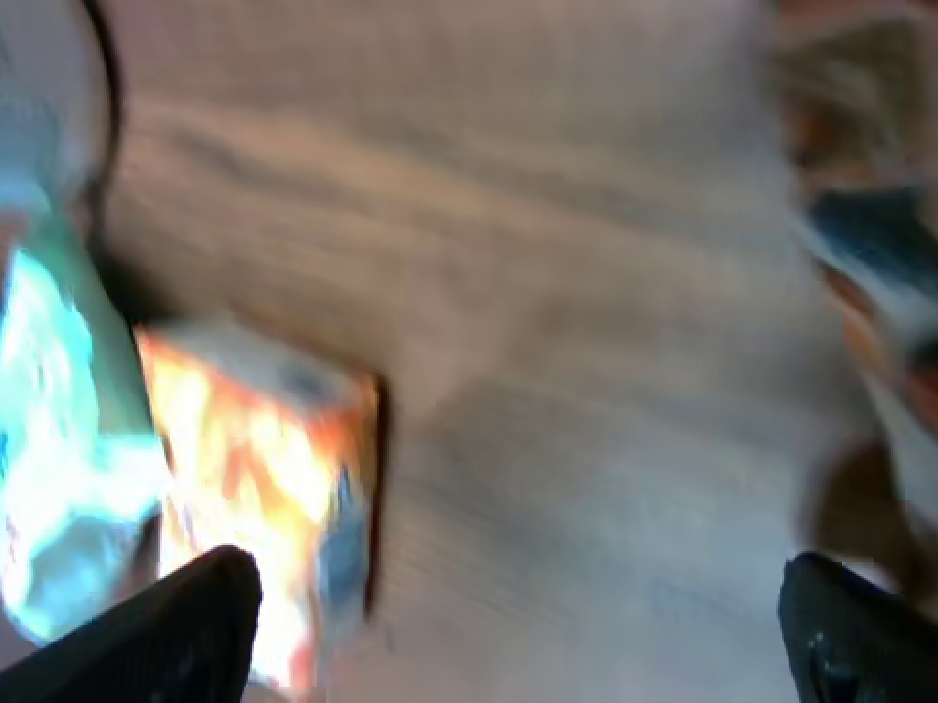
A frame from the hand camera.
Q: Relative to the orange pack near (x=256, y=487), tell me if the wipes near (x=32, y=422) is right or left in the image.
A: left
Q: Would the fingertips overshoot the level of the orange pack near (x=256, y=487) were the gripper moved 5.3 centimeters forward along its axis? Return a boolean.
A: true
